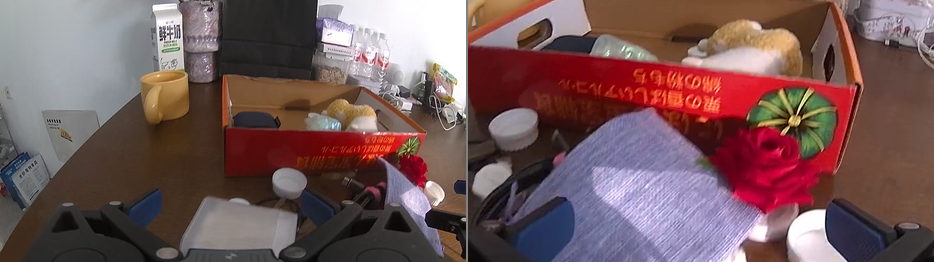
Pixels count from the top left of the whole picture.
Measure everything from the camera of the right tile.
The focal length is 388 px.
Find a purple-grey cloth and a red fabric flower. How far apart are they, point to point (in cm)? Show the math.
Purple-grey cloth: pixel (643, 203), depth ≈ 18.6 cm
Red fabric flower: pixel (767, 166), depth ≈ 20.4 cm
Difference in the image plane ≈ 6.6 cm
Depth difference = 20.4 − 18.6 = 1.8 cm
Straight-line distance = √(difference in the image plane² + depth difference²) = √(6.6² + 1.8²) = 6.8 cm
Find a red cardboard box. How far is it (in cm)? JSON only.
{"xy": [607, 88], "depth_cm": 26.7}
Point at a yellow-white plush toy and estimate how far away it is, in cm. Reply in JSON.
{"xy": [752, 46], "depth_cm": 32.3}
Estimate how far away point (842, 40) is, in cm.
30.5
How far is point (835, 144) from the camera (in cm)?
24.6
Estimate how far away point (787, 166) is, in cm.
20.4
